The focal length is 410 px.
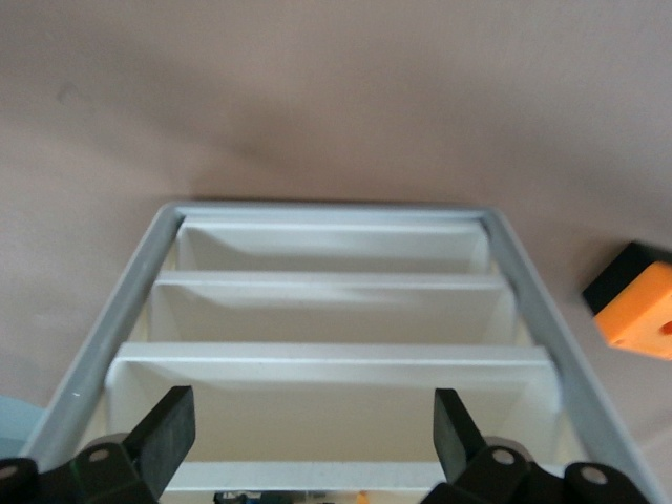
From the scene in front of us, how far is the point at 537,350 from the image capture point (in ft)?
0.780

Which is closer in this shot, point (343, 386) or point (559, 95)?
point (343, 386)

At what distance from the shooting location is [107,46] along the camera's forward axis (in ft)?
0.903

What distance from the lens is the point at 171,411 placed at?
0.130 metres

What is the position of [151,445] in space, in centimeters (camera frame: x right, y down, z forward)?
(-5.4, 5.5, 11.7)

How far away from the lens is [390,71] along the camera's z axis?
281 millimetres

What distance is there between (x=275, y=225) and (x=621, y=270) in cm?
31.8

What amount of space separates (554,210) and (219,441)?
0.328 metres

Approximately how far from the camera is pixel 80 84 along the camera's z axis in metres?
0.292

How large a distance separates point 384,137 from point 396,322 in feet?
0.467

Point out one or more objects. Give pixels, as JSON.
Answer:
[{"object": "yellow button", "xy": [358, 497]}]

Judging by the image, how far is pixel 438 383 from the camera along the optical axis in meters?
0.244

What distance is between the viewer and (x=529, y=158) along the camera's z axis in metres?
0.318

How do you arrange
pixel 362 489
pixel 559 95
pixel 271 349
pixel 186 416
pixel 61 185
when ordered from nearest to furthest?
pixel 186 416 < pixel 362 489 < pixel 271 349 < pixel 559 95 < pixel 61 185

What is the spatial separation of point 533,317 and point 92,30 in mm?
348

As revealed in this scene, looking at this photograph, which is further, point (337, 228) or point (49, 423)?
point (337, 228)

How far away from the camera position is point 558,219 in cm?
35.5

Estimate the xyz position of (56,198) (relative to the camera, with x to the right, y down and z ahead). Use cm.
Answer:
(-25.1, -5.1, 35.7)
